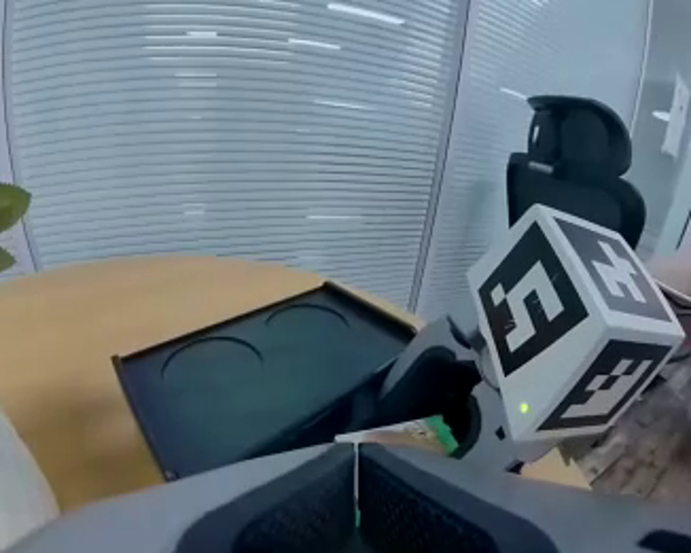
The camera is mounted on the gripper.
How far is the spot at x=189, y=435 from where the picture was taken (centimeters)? around 19.0 cm
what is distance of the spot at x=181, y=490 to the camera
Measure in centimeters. around 7.0 cm
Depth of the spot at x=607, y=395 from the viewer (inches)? around 4.5 in
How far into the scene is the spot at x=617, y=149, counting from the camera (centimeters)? around 51.8 cm
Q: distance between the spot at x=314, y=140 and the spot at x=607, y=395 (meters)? around 0.760 m
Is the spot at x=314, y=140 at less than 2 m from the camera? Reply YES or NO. YES
